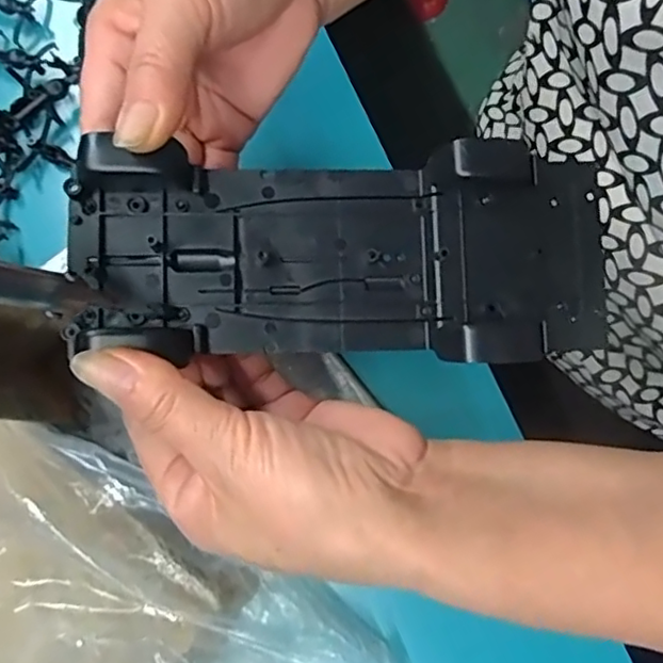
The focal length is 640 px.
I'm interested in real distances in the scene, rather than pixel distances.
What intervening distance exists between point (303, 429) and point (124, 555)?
120 millimetres

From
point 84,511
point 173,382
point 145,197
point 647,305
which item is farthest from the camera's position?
point 647,305

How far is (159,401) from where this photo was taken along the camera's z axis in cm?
19.9

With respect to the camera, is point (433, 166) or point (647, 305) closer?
point (433, 166)

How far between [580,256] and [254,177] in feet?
0.414

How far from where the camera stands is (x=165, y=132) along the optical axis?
0.213 metres

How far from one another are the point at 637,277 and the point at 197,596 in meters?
0.247

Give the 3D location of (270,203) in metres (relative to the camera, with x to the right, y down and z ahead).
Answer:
(-0.023, -0.048, 0.238)

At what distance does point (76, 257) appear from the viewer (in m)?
0.229

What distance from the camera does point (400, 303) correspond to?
0.785 ft

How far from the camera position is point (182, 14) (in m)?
0.214

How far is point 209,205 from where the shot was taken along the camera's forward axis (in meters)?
0.236

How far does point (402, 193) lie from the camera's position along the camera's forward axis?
0.797 ft

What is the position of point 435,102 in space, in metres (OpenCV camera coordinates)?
(0.188, -0.414, 1.164)

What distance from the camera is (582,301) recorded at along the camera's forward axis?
23.9 centimetres

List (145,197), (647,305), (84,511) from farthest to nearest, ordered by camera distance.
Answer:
1. (647,305)
2. (84,511)
3. (145,197)

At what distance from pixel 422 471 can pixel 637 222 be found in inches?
6.83

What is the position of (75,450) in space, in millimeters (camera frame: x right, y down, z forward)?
(-110, 51, 277)

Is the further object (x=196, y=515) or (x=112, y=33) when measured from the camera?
(x=112, y=33)

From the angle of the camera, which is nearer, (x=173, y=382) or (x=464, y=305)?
(x=173, y=382)

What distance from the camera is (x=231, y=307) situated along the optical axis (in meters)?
0.232

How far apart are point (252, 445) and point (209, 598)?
0.344 feet
